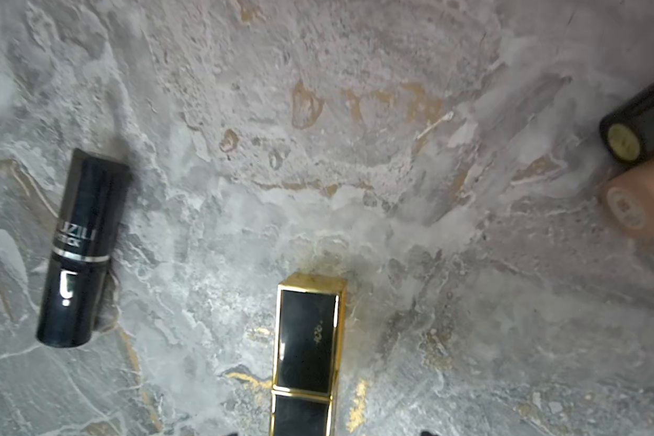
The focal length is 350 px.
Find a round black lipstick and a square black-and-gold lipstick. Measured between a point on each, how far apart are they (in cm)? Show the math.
Round black lipstick: pixel (81, 246), depth ≈ 13.9 cm
Square black-and-gold lipstick: pixel (309, 383), depth ≈ 12.6 cm
Offset across the image ≈ 10.1 cm
Depth offset = 13.9 - 12.6 = 1.3 cm
Straight-line distance = √(offset across the image² + depth offset²) = √(10.1² + 1.3²) = 10.2 cm
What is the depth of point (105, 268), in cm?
15.2
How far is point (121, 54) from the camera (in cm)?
14.5
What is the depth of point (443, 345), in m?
0.139
